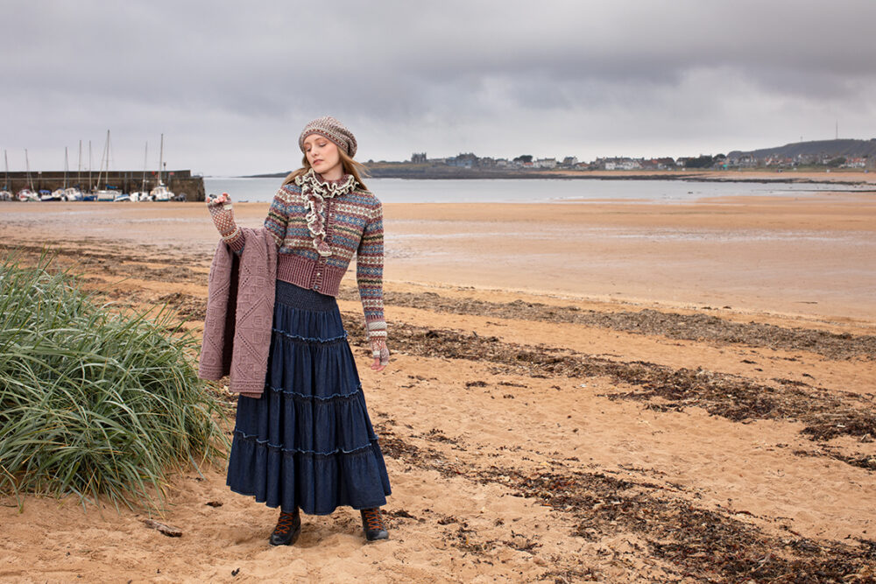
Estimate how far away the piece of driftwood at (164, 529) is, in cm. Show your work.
Edges: (141, 521), (182, 535)
Actual size ≈ 21.5 cm
Size in the image = √((182 − 141)² + (535 − 521)²) = 43 px
Focal length ≈ 770 px
Distance from the camera = focal length × actual size ÷ size in the image = 770 × 21.5 ÷ 43 = 385.0 cm
